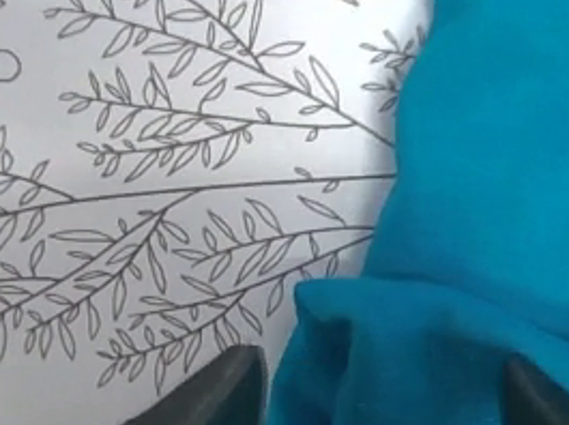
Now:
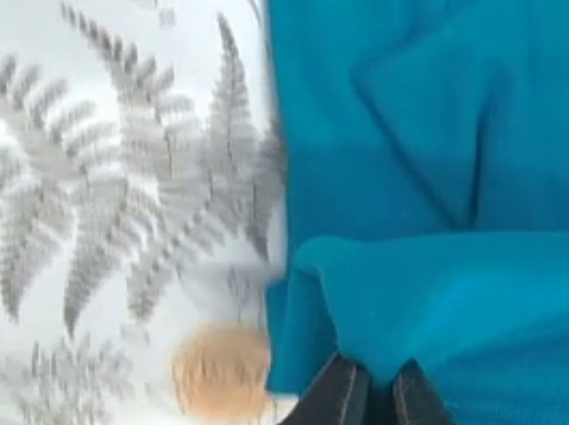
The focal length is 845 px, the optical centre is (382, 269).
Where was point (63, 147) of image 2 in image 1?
out of view
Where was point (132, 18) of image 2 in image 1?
out of view
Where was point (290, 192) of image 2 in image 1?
out of view
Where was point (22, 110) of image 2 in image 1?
out of view
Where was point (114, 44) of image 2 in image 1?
out of view
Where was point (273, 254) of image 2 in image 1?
out of view
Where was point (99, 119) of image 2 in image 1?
out of view
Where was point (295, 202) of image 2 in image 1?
out of view
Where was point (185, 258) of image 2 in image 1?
out of view
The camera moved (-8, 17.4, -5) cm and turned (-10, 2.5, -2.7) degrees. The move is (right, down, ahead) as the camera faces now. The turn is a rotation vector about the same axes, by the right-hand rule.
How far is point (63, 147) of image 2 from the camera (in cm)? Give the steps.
Match in image 1: out of view, so can't triangulate
Depth by eye ≈ 24.7 cm
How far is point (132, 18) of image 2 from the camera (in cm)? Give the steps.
Match in image 1: out of view, so can't triangulate
Depth by eye ≈ 23.7 cm
